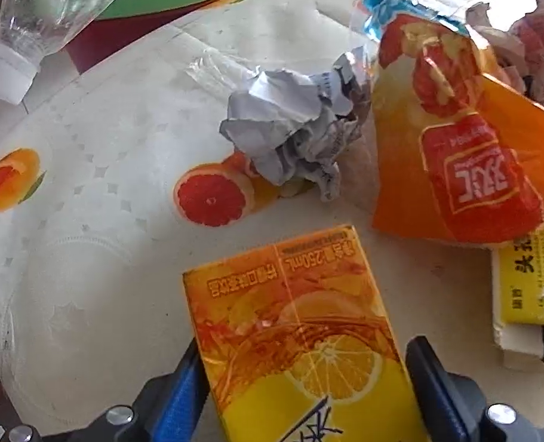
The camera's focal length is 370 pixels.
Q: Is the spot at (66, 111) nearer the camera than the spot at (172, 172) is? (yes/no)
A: no
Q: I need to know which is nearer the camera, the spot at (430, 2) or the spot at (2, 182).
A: spot at (2, 182)
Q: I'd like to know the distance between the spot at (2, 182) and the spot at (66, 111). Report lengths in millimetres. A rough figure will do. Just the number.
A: 67
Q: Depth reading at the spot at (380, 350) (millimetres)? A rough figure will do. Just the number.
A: 89
